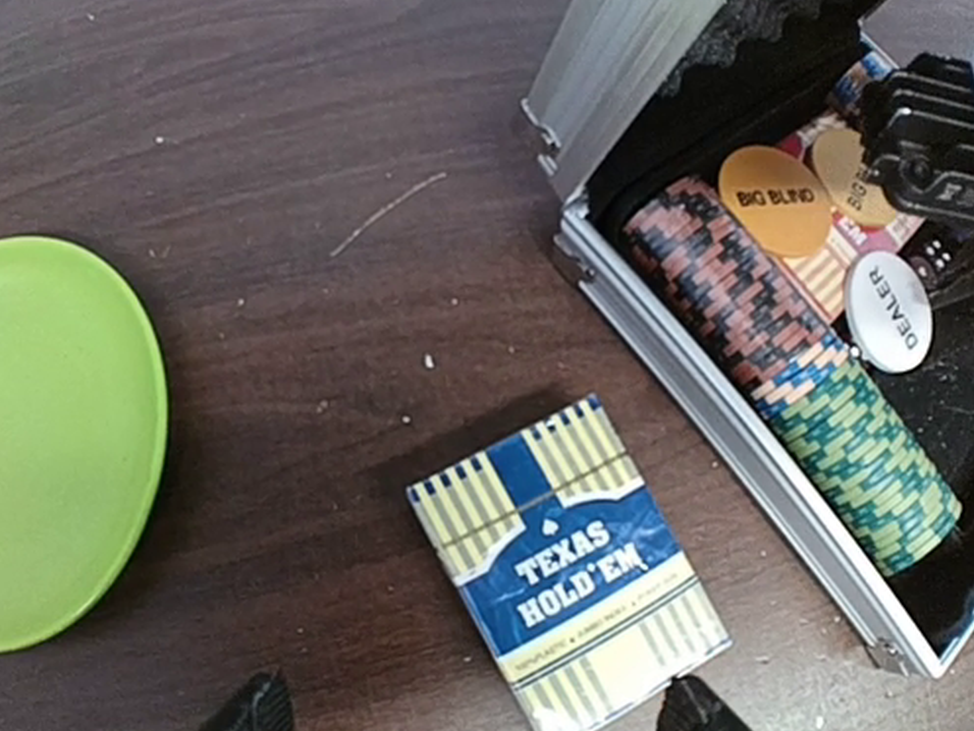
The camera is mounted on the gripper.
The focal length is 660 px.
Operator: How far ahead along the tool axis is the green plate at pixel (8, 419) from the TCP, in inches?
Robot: Close to 4.5in.
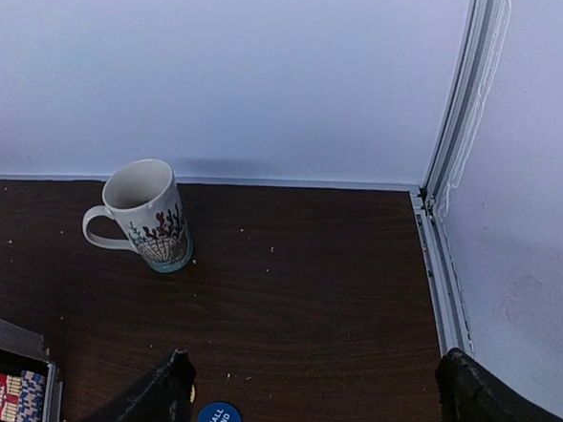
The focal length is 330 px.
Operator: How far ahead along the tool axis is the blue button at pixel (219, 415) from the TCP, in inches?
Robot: Close to 4.2in.
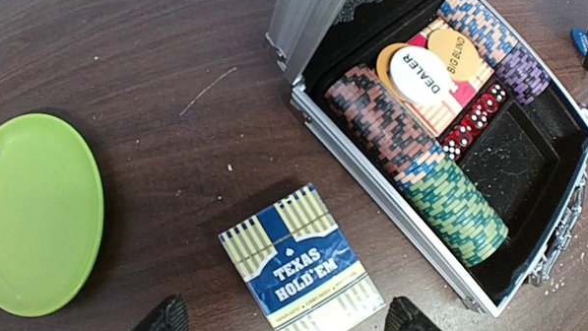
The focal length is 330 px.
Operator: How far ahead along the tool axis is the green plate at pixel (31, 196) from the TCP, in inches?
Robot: Close to 4.1in.
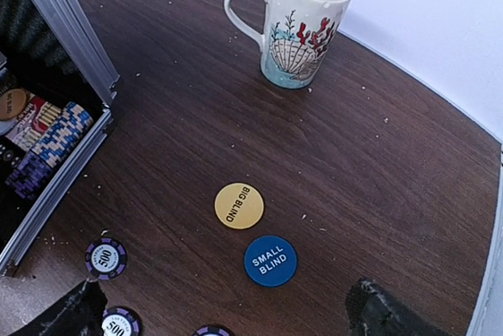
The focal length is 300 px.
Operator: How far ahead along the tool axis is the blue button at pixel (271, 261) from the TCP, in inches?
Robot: Close to 5.2in.
